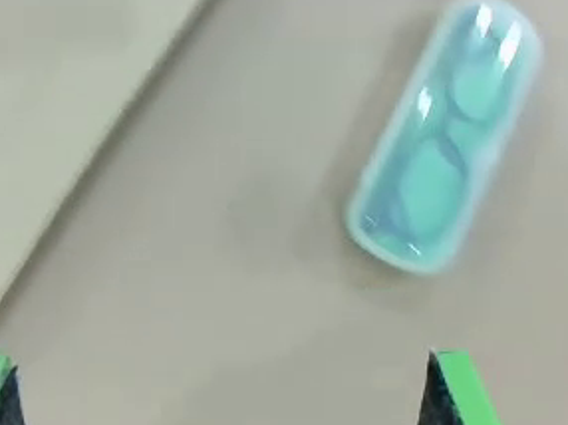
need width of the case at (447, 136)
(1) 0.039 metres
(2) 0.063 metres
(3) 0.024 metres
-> 2
